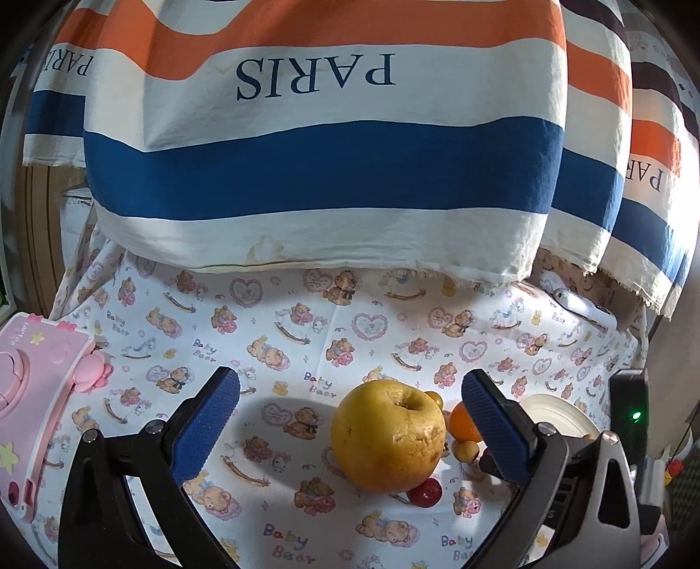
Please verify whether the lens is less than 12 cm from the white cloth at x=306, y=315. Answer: no
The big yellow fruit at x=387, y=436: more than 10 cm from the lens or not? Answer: yes
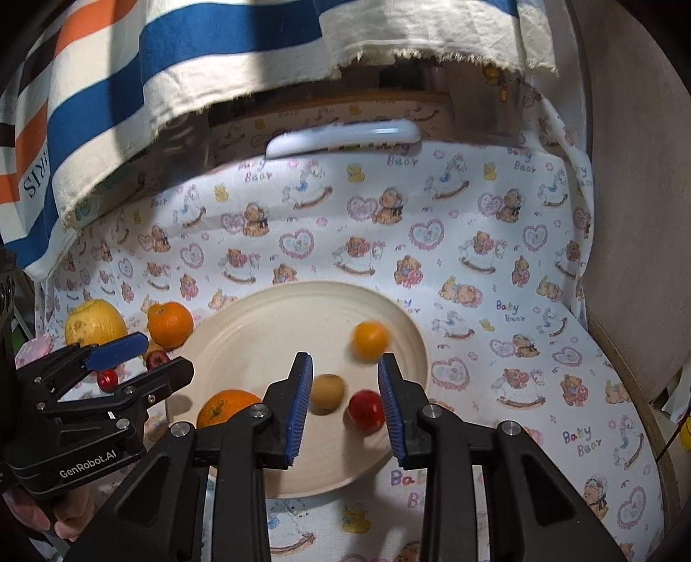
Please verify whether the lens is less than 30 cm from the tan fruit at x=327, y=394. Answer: yes
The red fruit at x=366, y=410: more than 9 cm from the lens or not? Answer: yes
